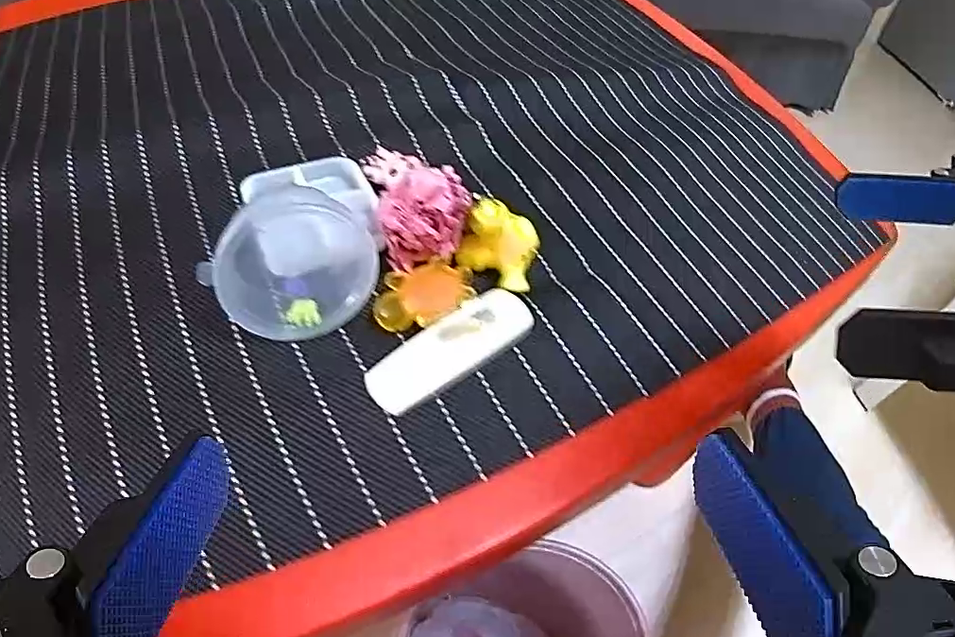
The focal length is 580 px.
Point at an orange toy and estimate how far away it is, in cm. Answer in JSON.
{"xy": [419, 294], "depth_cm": 23.4}
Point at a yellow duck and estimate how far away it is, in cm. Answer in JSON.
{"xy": [499, 239], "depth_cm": 24.7}
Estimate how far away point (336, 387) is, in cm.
21.1
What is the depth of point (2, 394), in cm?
17.4
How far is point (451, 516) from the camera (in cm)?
18.8
